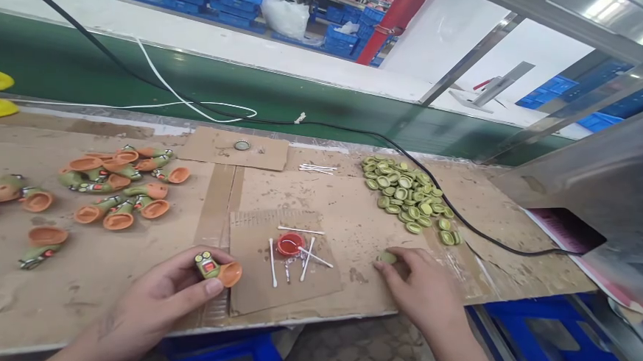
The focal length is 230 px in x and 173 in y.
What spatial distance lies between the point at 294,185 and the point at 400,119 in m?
0.761

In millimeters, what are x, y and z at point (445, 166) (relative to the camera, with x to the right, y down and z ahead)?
(356, -58, 679)

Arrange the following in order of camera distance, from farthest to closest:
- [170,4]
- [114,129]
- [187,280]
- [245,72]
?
1. [170,4]
2. [245,72]
3. [114,129]
4. [187,280]

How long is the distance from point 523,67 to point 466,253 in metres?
1.207

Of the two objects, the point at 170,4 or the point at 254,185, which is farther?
the point at 170,4

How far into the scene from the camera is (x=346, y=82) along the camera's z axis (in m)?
0.840

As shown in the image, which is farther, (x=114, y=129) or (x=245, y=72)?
(x=245, y=72)

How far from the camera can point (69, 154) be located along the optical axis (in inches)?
13.54

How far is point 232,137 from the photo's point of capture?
18.09 inches

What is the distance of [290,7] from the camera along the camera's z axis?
243.7 cm

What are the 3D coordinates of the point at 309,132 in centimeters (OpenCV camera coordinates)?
(-3.1, -16.4, 57.3)

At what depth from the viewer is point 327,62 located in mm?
954

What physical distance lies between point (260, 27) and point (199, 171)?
3386 millimetres

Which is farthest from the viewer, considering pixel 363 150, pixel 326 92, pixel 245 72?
pixel 326 92

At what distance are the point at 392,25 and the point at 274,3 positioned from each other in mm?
1936

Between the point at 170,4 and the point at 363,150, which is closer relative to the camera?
the point at 363,150

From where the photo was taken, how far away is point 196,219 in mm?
354

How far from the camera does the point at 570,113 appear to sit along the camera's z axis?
551mm

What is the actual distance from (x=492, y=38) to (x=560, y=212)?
0.754m

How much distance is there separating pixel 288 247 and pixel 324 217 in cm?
9.0

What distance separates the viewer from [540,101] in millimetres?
1803

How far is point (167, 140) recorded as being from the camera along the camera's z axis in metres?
0.416

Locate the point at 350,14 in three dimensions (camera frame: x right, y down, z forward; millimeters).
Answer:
(621, -4530, 4103)
